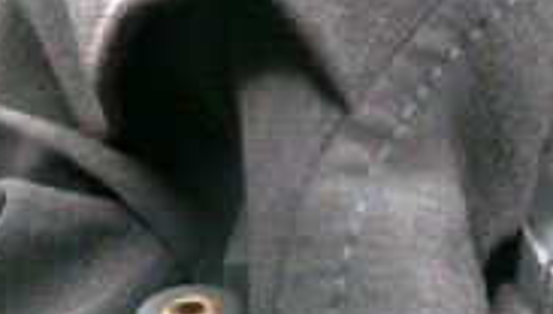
Prompt: Compute the norm of the vector from the surface at <430, 173> to the surface at <409, 164>. Reply in plain English.
Response: Looks like 0.3 cm.

Prompt: Report the depth value at the surface at <409, 164>. Reply in plain English.
Response: Somewhere near 7.3 cm.

Prompt: is the surface at <400, 52> further away than 10 cm from cam
Yes or no?
Response: no

Prompt: Estimate the distance between the camera and the surface at <430, 173>. Reply in plain English.
Response: 7.3 cm from the camera.

Prompt: Looking at this photo, what's the depth of the surface at <397, 104>? Reply in plain English.
Response: Roughly 7.3 cm from the viewpoint.

Prompt: Camera distance of the surface at <288, 61>? Reply in plain English.
Response: About 7.6 cm.

Prompt: I want to know how far the surface at <454, 146> is from the camera. Reply in plain English.
Response: 7.4 cm from the camera.

